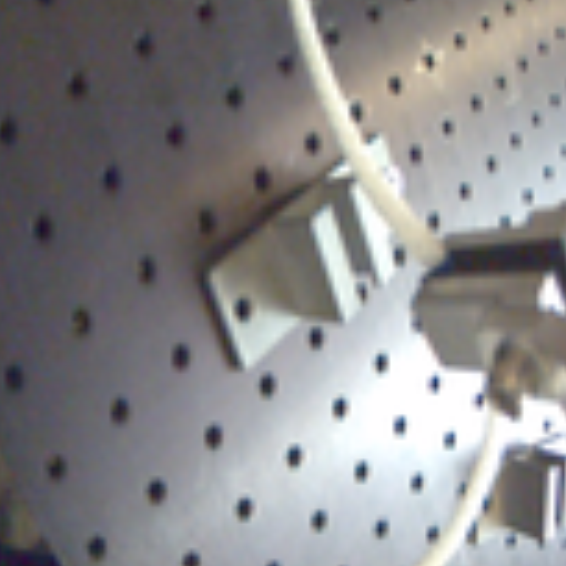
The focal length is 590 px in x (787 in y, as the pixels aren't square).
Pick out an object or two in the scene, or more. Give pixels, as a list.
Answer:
- cable (330,108)

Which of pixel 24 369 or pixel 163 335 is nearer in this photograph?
pixel 24 369

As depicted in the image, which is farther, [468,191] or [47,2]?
[468,191]

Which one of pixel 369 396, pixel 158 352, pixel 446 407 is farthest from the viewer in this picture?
pixel 446 407

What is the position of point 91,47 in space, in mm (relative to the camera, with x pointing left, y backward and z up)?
(60, -171, 55)

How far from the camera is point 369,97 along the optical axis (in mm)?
232

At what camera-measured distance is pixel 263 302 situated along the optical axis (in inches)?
7.99

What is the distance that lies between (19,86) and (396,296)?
0.523 feet

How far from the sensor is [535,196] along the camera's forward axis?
0.986 feet

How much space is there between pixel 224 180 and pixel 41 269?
6.6 centimetres

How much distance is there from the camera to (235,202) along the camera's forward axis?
20.0cm

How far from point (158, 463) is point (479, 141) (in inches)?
7.43

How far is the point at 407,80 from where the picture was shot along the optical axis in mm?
244

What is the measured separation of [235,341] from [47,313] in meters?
0.064

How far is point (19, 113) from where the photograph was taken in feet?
0.524

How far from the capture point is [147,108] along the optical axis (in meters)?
0.182

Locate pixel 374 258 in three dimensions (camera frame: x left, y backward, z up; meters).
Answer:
(-0.031, -0.199, 0.006)

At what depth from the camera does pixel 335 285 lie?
18.8cm
